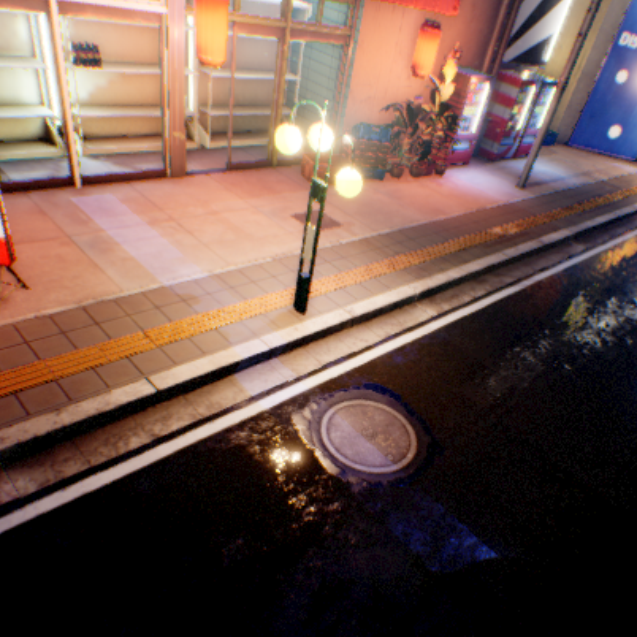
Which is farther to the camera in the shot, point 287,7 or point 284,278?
point 287,7

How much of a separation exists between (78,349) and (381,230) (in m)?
5.60

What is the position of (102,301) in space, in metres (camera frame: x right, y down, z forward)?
(-2.47, -0.14, 6.15)

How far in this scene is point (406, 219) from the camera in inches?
391

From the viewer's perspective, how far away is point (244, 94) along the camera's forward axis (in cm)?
1168

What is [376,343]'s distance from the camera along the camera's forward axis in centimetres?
672

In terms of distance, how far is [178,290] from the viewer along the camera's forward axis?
21.7 feet

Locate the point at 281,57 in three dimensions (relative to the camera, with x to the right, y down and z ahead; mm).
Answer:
(-606, -4580, 9838)

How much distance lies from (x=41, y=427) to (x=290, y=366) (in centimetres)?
258

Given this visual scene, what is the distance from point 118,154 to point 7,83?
1.79m

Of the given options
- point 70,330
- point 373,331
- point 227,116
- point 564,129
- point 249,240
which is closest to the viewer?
point 70,330

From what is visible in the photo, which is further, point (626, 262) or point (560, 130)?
point (560, 130)

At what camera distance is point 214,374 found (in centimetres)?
550

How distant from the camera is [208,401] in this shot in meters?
5.32

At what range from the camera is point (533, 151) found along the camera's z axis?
12494mm

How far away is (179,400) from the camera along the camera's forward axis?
5276 millimetres

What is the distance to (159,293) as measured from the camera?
6475 mm

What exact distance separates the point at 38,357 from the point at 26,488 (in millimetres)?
1473

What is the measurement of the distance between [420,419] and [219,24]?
6.19 meters

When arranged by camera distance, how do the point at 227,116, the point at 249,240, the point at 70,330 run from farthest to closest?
the point at 227,116 > the point at 249,240 > the point at 70,330

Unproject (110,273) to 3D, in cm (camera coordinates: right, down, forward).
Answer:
(-256, -51, 668)

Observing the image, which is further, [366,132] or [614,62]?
[614,62]

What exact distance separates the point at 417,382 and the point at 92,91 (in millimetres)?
7778
